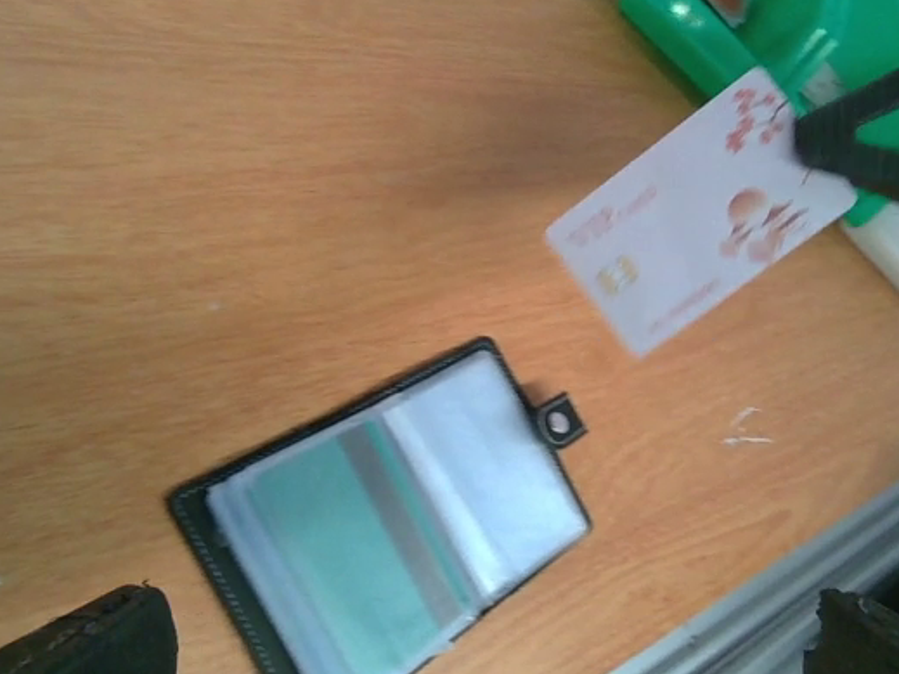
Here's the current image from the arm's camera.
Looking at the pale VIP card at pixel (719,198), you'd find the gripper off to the left in this shot.
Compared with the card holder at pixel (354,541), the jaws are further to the right in the image.
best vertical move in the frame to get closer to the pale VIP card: up
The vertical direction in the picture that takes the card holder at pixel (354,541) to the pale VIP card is up.
